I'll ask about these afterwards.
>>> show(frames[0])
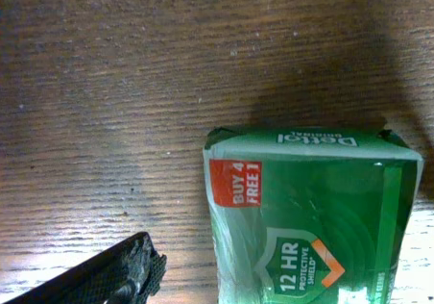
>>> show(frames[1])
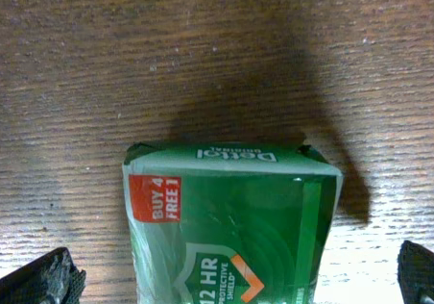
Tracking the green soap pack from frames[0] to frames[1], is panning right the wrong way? yes
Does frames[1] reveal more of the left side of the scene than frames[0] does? no
